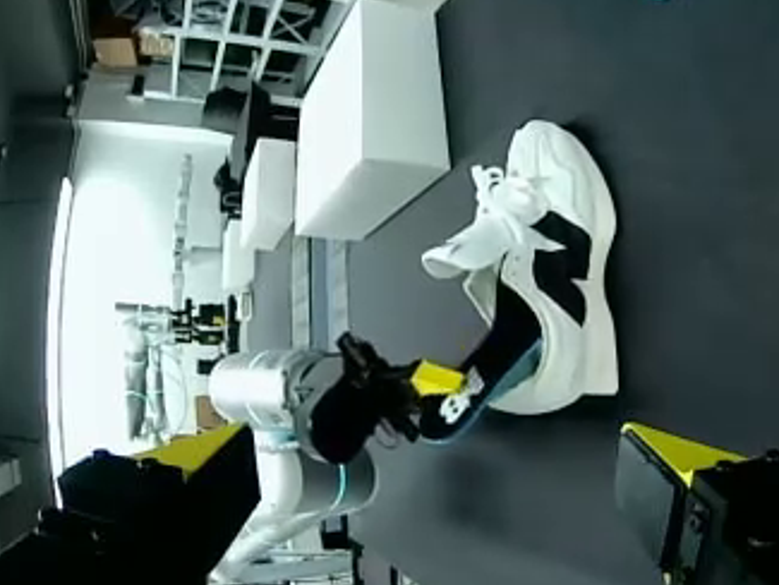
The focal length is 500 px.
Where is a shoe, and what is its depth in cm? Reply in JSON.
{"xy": [533, 252], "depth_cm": 43.5}
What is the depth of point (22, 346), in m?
3.386
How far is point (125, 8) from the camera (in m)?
2.870
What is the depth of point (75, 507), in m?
0.056
